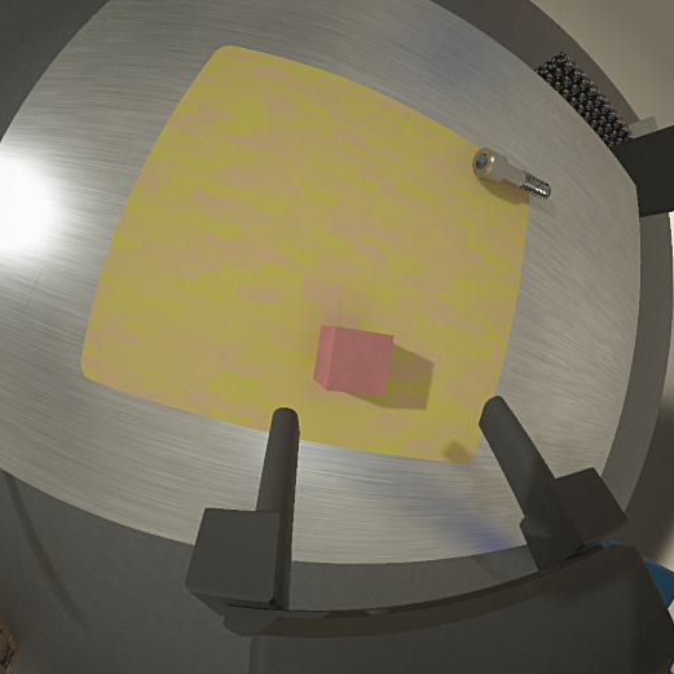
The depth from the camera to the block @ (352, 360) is 185 mm.
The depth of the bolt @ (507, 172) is 234 mm.
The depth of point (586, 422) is 324 mm.
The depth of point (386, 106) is 223 mm.
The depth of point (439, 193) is 240 mm.
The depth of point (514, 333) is 270 mm.
